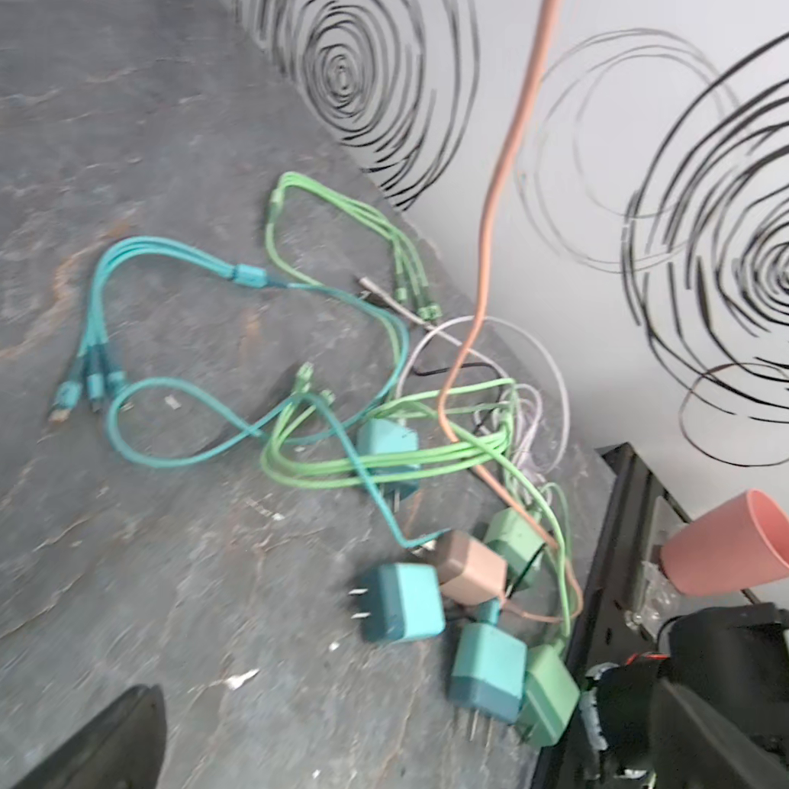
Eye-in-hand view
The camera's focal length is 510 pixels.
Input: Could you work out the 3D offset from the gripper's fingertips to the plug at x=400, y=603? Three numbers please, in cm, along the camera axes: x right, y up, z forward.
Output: [-0.4, -5.0, 20.0]
